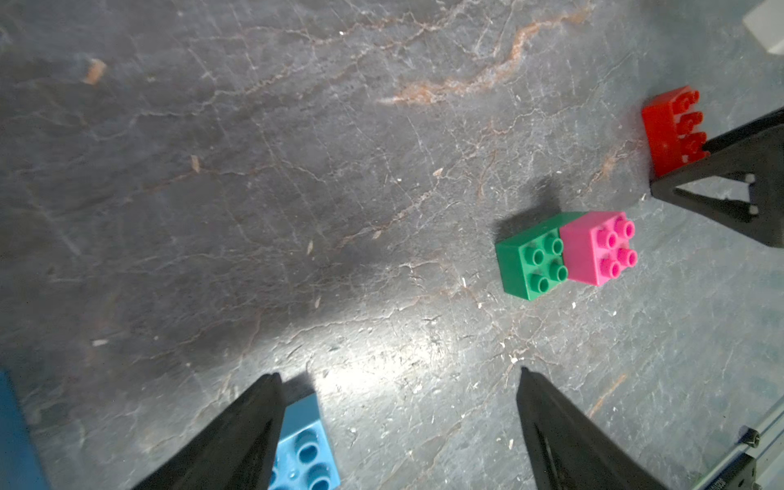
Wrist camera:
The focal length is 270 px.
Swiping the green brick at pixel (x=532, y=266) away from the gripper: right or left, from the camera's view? Right.
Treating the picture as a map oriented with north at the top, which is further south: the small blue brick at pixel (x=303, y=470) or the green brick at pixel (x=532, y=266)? The small blue brick.
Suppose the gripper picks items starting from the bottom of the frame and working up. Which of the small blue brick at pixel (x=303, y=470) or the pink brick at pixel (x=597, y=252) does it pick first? The small blue brick.
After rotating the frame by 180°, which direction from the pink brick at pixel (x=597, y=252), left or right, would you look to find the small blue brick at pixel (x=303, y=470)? Right.
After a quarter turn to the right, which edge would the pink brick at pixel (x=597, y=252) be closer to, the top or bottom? Bottom.
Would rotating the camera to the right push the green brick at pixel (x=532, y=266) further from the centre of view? No.
